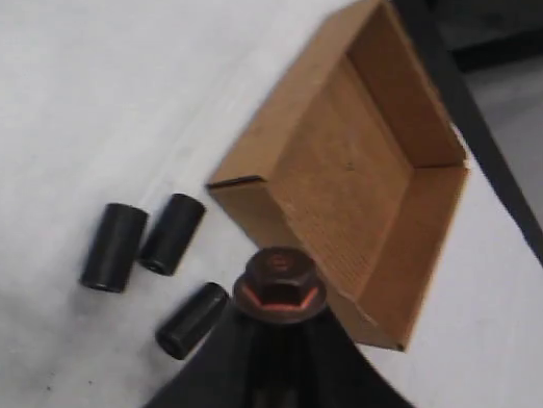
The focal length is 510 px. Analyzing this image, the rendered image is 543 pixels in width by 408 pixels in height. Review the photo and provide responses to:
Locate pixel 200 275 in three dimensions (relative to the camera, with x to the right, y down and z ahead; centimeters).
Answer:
(-3.4, 3.4, 24.8)

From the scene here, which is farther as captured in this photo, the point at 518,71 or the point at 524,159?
the point at 518,71

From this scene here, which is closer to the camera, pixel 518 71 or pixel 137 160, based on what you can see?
pixel 137 160

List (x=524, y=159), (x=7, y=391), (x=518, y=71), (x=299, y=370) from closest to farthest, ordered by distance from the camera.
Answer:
1. (x=299, y=370)
2. (x=7, y=391)
3. (x=524, y=159)
4. (x=518, y=71)

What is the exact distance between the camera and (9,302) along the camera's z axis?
0.19 m

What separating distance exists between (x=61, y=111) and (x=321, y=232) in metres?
0.17

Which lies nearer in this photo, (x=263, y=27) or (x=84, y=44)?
(x=84, y=44)

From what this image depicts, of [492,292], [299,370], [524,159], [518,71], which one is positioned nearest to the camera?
[299,370]

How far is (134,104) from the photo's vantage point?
22.8 cm

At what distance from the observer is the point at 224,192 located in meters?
0.24

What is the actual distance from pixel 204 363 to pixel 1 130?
0.474 feet

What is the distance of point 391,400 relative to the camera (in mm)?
77

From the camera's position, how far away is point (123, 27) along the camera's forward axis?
0.740 ft

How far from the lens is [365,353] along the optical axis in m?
0.34

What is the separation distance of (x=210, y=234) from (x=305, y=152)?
8.4cm

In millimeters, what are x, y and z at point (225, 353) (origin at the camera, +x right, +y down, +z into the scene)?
(-8, 26, 89)

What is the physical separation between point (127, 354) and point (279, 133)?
0.12 metres

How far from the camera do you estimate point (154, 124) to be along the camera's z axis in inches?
9.21

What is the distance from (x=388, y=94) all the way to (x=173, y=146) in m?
0.17

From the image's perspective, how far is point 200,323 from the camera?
8.97 inches

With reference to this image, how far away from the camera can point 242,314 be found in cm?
10.4

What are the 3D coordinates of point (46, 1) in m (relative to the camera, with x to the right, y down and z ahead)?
(-0.088, -0.079, 0.202)

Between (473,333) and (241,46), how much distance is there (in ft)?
1.06
